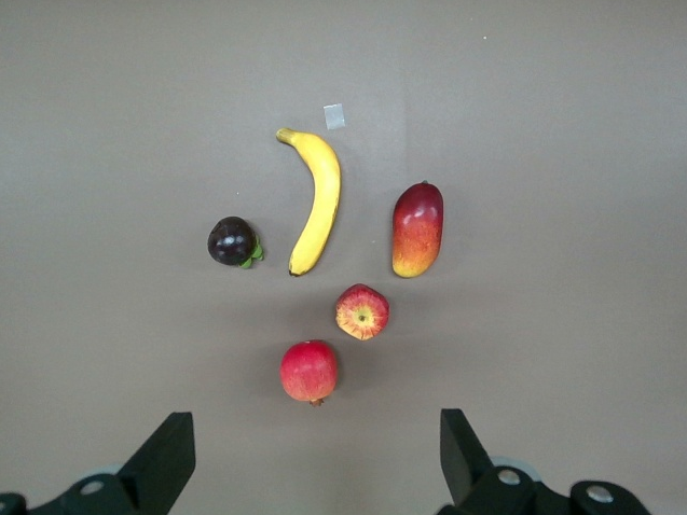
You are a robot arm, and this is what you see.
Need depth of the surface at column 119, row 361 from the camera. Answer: 0.60 metres
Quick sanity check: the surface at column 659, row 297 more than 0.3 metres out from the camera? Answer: Yep
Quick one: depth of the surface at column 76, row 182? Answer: 0.56 metres
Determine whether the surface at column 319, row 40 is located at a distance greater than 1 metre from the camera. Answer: Nope
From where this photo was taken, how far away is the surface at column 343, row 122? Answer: 0.55 metres
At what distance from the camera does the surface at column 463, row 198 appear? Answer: 0.56 metres
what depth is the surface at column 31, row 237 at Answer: 0.57 metres
